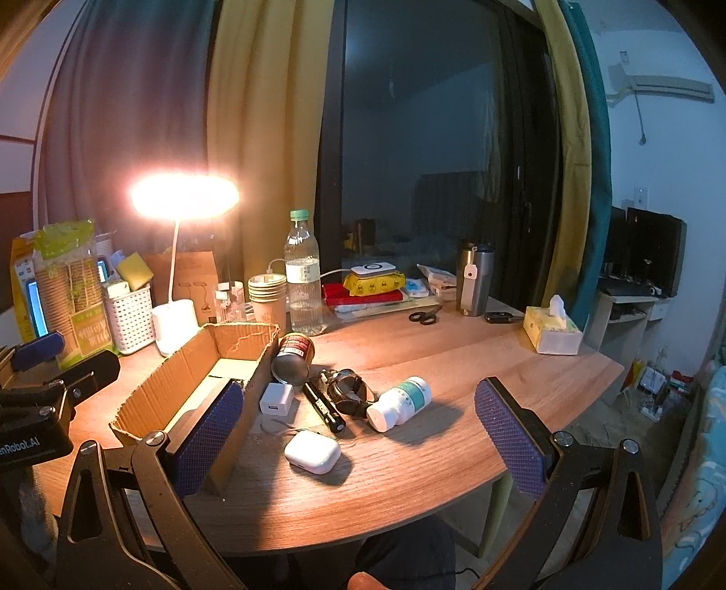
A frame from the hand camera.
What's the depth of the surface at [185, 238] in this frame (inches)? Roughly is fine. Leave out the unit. 21
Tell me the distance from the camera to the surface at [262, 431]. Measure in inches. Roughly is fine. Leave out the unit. 11
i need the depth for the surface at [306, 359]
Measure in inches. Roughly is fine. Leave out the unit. 15
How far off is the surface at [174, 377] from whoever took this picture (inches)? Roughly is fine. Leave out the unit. 12
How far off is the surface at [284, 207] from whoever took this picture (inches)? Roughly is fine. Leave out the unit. 24
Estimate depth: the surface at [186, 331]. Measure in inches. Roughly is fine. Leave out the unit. 19
